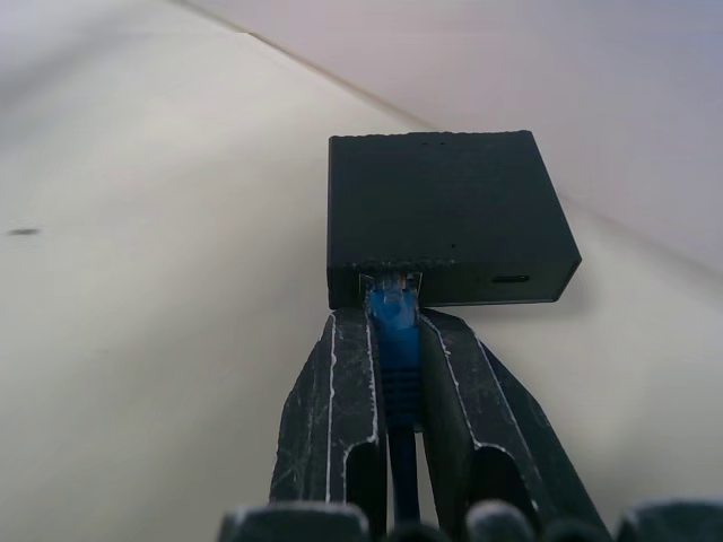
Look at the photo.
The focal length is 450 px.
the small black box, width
~5.3 cm
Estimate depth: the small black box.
~10.0 cm
